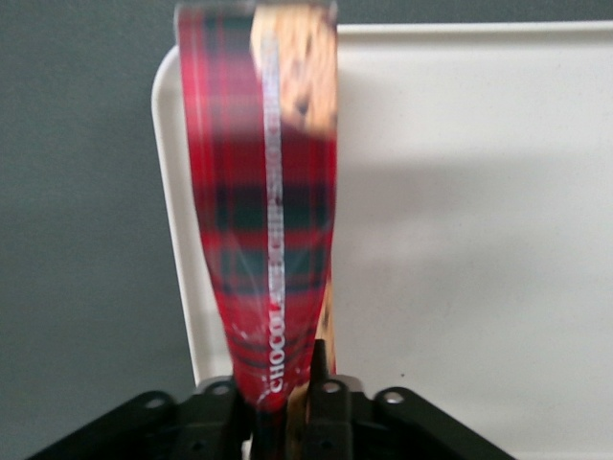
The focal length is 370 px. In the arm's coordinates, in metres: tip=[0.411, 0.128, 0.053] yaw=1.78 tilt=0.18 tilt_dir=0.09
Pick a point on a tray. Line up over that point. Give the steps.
Tray: at (473, 253)
Spot straight below the gripper: (281, 354)
Offset right in the image ≈ 0.102 m
Offset up in the image ≈ 0.025 m
Image right, in the arm's axes = (cos(yaw), sin(yaw)) = (cos(1.78), sin(1.78)) = (-0.208, 0.978)
Image up, in the arm's axes = (-sin(yaw), cos(yaw)) = (-0.978, -0.208)
Move = offset right × image right + offset up × image up = 0.102 × (-0.208, 0.978) + 0.025 × (-0.978, -0.208) = (-0.046, 0.095) m
Target = tip + move = (0.411, 0.128) + (-0.046, 0.095) = (0.365, 0.223) m
Length of the move = √((-0.046)² + 0.095²) = 0.106 m
Already lined up (within 0.02 m)? 0.106 ≥ 0.02, so no
